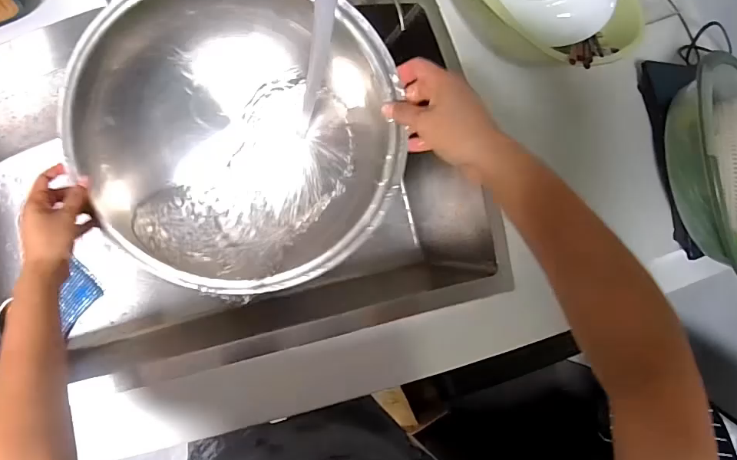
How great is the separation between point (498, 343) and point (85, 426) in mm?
510

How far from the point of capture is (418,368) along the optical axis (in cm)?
53.2

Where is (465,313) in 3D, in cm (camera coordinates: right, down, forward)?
(11.9, 9.6, 55.8)

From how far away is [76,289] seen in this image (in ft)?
1.88

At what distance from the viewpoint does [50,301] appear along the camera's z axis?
330 millimetres

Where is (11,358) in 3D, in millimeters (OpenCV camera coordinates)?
(-272, 88, 276)

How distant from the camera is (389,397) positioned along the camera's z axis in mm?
1111

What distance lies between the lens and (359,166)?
0.48 m

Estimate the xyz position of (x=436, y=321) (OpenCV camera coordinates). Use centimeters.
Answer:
(8.2, 10.4, 54.9)

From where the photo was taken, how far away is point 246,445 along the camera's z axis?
42.6cm

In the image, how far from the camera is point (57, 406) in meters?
0.29

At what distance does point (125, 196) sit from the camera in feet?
1.45

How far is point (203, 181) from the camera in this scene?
1.612ft
